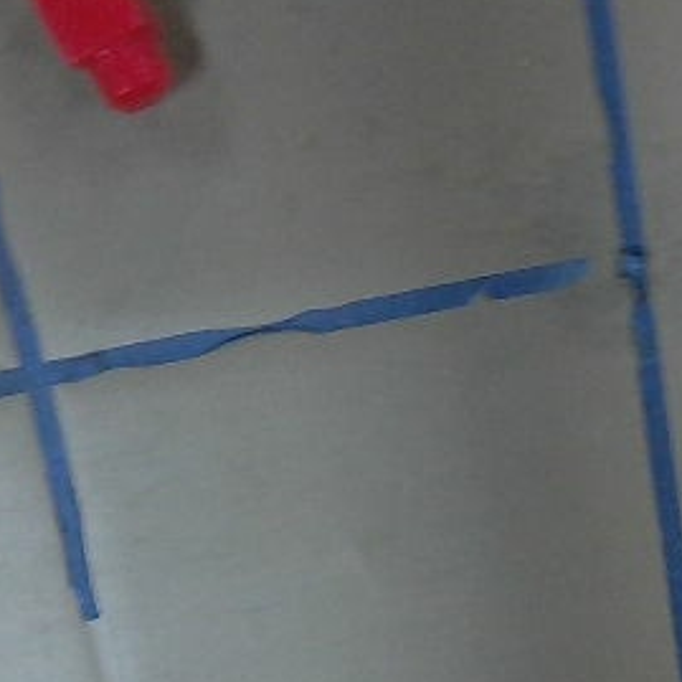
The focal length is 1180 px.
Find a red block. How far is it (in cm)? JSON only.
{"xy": [100, 21], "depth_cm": 40.5}
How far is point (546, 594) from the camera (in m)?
0.485
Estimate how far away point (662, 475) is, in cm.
47.4
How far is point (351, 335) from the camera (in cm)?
46.1
